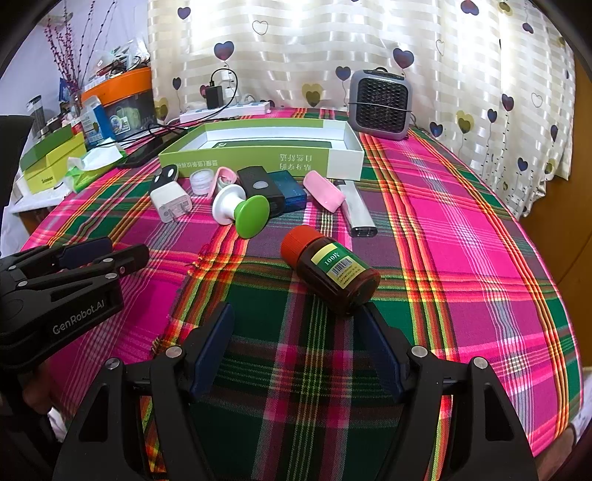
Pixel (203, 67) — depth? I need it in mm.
488
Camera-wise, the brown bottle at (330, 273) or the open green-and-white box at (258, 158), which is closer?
brown bottle
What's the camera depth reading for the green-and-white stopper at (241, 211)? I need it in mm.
147
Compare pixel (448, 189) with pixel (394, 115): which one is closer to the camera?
pixel (448, 189)
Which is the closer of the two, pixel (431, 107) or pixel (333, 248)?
pixel (333, 248)
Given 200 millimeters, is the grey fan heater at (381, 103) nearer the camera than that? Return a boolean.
False
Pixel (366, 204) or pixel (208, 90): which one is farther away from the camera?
pixel (208, 90)
